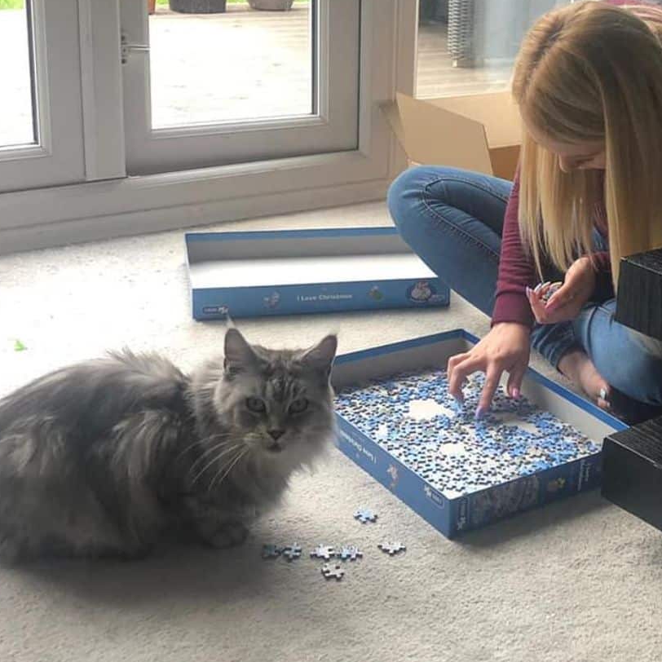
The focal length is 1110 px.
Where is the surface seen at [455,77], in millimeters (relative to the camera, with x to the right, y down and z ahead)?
(355, -725, 3117)

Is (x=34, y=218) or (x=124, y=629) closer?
(x=124, y=629)

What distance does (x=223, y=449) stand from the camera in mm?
1409

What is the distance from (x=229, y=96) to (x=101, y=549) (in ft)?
5.45

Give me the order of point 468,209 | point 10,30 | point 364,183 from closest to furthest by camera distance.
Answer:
point 468,209 < point 10,30 < point 364,183

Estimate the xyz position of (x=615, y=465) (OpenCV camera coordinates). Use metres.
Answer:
(0.37, 0.17, 1.44)

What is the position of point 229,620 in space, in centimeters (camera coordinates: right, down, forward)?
(-12, 35, 137)

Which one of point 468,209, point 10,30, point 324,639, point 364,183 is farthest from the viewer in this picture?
point 364,183

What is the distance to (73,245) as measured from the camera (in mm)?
2645

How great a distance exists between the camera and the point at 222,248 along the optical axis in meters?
2.42

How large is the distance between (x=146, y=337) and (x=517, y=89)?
0.94 m

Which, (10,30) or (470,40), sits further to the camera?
(470,40)

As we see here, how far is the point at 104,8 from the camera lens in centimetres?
253

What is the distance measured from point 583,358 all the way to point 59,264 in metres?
1.24

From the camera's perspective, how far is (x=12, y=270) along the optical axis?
2.48 meters

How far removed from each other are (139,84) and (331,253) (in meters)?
0.66

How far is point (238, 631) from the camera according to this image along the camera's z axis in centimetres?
136

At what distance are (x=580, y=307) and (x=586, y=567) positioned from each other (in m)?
0.47

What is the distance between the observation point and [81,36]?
2.54 m

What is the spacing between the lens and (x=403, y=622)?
1.37 m

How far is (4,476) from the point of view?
139 cm

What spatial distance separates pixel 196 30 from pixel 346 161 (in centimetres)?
53
